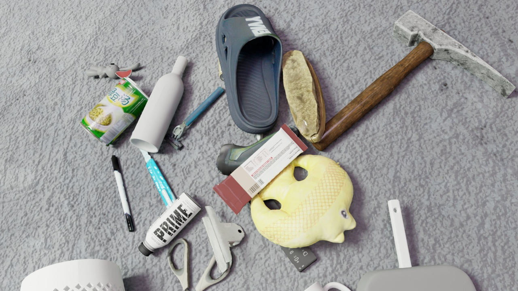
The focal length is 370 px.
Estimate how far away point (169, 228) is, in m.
0.587
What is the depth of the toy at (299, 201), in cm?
56.7
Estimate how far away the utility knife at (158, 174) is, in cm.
66.5
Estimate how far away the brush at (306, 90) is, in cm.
63.7
